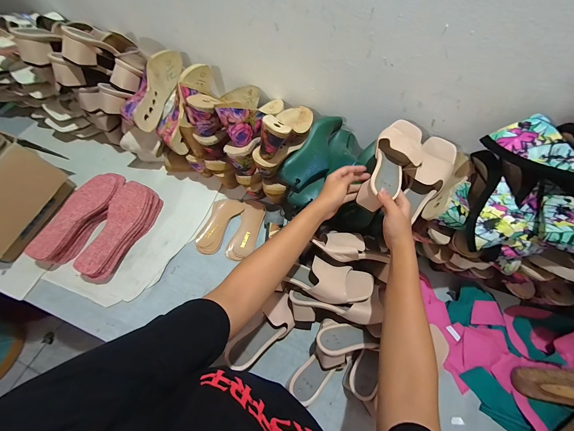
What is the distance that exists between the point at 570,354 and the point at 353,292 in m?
0.530

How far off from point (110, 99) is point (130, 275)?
0.431 m

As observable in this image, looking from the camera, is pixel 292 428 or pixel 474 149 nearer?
pixel 292 428

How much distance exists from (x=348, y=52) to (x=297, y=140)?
0.725 feet

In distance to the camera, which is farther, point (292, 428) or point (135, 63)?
point (135, 63)

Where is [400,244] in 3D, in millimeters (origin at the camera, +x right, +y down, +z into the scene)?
(186, 47, 398)

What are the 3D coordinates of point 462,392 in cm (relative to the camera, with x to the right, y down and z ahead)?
(37.7, 38.0, 52.2)

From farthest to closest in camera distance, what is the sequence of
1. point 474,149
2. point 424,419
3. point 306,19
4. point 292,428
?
1. point 474,149
2. point 306,19
3. point 424,419
4. point 292,428

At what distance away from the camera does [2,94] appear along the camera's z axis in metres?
0.736

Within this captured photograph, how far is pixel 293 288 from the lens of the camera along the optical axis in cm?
54.6

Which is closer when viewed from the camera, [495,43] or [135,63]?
[495,43]

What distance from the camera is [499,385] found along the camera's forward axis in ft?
1.716

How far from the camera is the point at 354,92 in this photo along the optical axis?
1.874 ft

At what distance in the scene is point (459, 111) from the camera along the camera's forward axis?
1.655 ft

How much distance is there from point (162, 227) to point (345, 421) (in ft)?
2.014

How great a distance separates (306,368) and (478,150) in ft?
1.927

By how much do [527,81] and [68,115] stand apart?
1.074 meters

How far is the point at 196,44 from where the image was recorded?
0.636m

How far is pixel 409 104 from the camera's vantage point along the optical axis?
1.750 ft

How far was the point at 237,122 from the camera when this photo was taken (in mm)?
503

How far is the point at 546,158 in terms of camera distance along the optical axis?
0.421m

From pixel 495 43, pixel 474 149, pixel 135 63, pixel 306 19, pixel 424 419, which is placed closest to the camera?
pixel 424 419

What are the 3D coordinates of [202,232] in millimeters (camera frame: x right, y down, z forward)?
(-224, 44, 641)
